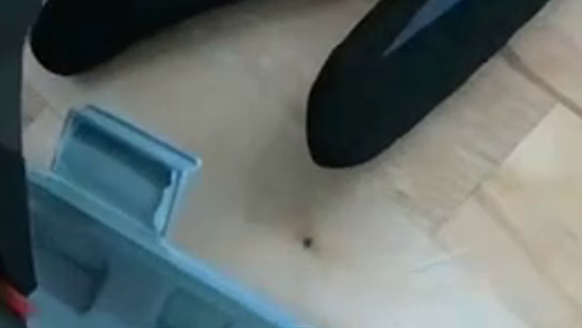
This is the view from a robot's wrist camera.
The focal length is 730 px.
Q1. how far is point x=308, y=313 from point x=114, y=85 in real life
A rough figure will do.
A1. About 9 centimetres

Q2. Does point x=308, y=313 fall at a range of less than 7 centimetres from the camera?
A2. No

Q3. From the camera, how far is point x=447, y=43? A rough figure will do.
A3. About 17 centimetres

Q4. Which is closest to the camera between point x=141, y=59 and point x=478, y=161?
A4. Point x=478, y=161

